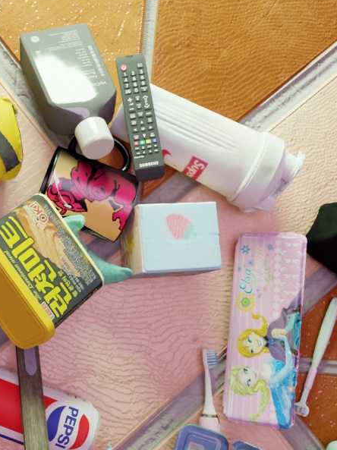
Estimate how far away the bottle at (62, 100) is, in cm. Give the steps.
Opposite edges: (47, 29), (101, 158)
True size parallel to the image plane ≈ 15.8 cm
Size in the image = √((101 − 47)² + (158 − 29)²) = 140 px
Focal length ≈ 700 px
Distance from the camera = focal length × true size / size in the image = 700 × 15.8 / 140 = 79.0 cm
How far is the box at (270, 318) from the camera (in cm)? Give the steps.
Opposite edges: (272, 232), (257, 424)
True size parallel to the image plane ≈ 23.5 cm
Size in the image = √((272 − 257)² + (424 − 232)²) = 193 px
Distance from the camera = focal length × true size / size in the image = 700 × 23.5 / 193 = 85.2 cm
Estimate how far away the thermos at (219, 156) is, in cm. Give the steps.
Opposite edges: (152, 97), (304, 159)
True size parallel to the image plane ≈ 19.6 cm
Size in the image = √((304 − 152)² + (159 − 97)²) = 164 px
Distance from the camera = focal length × true size / size in the image = 700 × 19.6 / 164 = 83.7 cm
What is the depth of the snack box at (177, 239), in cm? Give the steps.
Opposite edges: (120, 239), (219, 239)
True size parallel to the image plane ≈ 11.5 cm
Size in the image = 219 − 120 = 99 px
Distance from the camera = focal length × true size / size in the image = 700 × 11.5 / 99 = 81.3 cm
